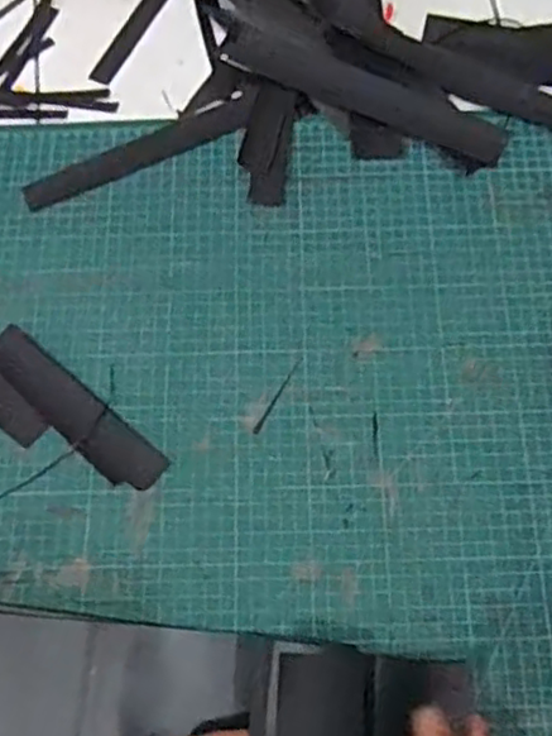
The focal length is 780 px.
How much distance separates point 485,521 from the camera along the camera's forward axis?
0.516m

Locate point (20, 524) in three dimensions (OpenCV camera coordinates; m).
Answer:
(-0.173, 0.106, 0.524)

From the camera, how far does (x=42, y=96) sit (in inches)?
26.40

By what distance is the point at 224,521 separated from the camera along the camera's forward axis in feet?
1.708

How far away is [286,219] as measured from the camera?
2.005ft

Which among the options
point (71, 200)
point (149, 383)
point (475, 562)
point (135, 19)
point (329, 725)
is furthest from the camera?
point (135, 19)

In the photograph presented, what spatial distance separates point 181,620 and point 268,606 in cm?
5.7

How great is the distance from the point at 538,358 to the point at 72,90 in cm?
44.4

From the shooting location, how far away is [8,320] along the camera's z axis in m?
0.585

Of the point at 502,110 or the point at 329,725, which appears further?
the point at 502,110

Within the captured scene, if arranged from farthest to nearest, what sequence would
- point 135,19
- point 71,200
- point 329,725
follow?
point 135,19, point 71,200, point 329,725

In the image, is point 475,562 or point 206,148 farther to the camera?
point 206,148

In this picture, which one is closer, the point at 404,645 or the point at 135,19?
the point at 404,645

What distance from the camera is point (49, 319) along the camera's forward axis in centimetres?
58.2

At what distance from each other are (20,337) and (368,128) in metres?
0.322

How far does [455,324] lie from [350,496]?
15.2 centimetres

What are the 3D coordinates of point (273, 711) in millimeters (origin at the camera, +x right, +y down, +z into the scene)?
(-1, 190, 423)

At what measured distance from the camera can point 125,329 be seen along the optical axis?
0.579 meters

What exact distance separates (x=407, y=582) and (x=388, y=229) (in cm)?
26.8

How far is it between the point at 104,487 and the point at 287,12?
1.434 ft

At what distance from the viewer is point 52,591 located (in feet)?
1.660

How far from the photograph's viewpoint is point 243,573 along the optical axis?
50.8 centimetres

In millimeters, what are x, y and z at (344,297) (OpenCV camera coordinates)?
(51, -52, 585)
